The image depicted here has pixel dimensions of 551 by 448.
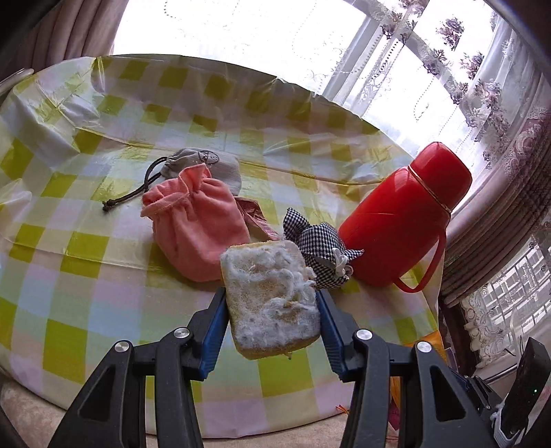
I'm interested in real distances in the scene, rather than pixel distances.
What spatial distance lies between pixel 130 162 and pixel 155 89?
211 mm

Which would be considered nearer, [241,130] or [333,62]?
[241,130]

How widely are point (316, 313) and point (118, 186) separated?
0.303m

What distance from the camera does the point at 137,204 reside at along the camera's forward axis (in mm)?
238

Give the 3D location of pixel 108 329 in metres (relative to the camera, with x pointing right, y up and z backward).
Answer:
(-0.152, -0.085, -0.140)

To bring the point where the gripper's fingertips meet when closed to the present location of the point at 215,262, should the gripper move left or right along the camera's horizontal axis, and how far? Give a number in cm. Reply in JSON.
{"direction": "left", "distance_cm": 5.4}

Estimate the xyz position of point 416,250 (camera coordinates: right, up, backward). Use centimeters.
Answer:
(19.4, -1.7, -23.9)

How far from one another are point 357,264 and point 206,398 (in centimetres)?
25.9

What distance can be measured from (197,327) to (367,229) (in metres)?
0.258

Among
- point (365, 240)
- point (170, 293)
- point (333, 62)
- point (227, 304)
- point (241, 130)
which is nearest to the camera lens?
point (227, 304)

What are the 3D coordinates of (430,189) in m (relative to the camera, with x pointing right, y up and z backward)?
(0.198, 0.061, -0.207)

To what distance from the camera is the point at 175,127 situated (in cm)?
36.6

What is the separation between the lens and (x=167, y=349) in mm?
65

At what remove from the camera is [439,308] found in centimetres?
142.4

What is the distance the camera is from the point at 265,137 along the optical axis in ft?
1.491

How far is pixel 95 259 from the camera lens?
0.567 feet

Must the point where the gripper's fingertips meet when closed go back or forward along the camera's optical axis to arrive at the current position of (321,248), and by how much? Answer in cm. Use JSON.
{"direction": "forward", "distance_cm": 9.4}

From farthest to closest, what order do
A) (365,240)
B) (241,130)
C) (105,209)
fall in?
(241,130) > (365,240) > (105,209)

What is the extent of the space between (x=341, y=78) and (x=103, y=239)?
73.5cm

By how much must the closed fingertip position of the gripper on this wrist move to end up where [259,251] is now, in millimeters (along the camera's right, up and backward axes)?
(-7, 27, 13)

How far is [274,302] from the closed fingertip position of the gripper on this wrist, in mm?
29

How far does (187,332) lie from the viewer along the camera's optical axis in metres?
0.076

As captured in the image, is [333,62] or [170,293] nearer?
[170,293]

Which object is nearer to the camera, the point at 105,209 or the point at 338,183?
the point at 105,209

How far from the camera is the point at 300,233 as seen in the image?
0.250m

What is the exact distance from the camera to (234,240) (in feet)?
0.712

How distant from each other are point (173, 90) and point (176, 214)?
365 millimetres
